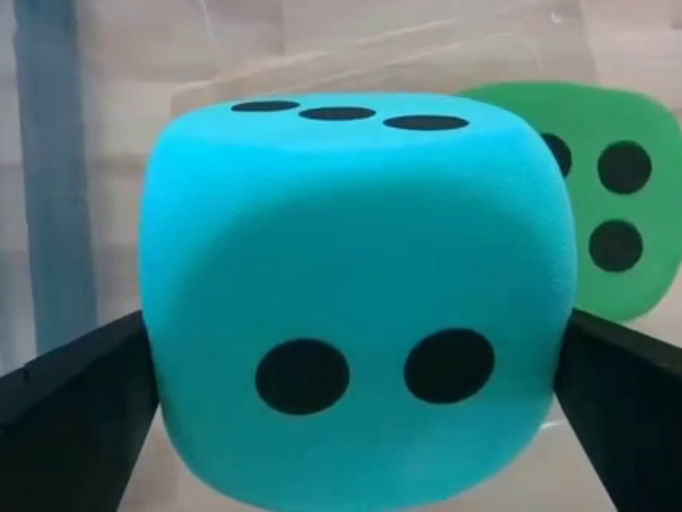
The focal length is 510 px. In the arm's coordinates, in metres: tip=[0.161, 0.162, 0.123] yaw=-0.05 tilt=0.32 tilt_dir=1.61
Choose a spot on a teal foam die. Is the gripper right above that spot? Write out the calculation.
Teal foam die: at (345, 267)
Going straight down, the gripper lands at: (358, 321)
Gap right in the image ≈ -0.004 m
Gap up in the image ≈ 0.015 m
Image right, in the arm's axes = (cos(yaw), sin(yaw)) = (cos(-0.05), sin(-0.05)) = (0.999, -0.050)
Image up, in the arm's axes = (-sin(yaw), cos(yaw)) = (0.050, 0.999)
Move = gap right · image right + gap up · image up = -0.004 · (0.999, -0.050) + 0.015 · (0.050, 0.999) = (-0.003, 0.015) m
Target = tip + move = (0.161, 0.162) + (-0.003, 0.015) = (0.158, 0.177) m
Distance to move = √((-0.003)² + 0.015²) = 0.015 m
Lined up (within 0.02 m)? 0.015 < 0.02, so yes
